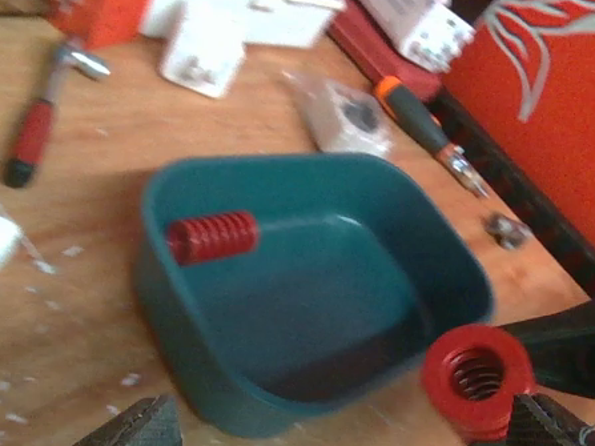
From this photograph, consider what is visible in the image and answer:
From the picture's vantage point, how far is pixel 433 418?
14.00 inches

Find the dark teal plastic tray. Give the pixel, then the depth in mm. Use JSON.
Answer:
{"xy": [209, 364], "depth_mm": 238}

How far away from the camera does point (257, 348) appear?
0.322m

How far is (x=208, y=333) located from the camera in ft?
0.775

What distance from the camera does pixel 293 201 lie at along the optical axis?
398mm

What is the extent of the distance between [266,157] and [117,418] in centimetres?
27.4

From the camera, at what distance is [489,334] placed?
0.143 metres

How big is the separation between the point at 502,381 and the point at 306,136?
406 millimetres

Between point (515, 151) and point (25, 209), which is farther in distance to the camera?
point (515, 151)

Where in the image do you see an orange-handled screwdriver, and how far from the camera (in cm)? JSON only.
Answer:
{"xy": [417, 123], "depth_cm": 62.1}

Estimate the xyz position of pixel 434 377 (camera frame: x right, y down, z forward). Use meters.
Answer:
(0.039, 0.043, 0.142)

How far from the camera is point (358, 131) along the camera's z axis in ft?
1.589

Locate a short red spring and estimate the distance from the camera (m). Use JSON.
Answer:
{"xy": [212, 234], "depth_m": 0.328}

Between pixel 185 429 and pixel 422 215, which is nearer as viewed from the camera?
pixel 185 429

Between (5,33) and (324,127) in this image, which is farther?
(324,127)

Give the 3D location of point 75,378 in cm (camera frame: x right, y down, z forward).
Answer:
(-10.9, 7.7, 26.2)

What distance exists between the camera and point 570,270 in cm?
65.7

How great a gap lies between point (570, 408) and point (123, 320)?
38.7 centimetres

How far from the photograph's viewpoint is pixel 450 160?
2.037ft

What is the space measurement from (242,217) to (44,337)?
0.449ft
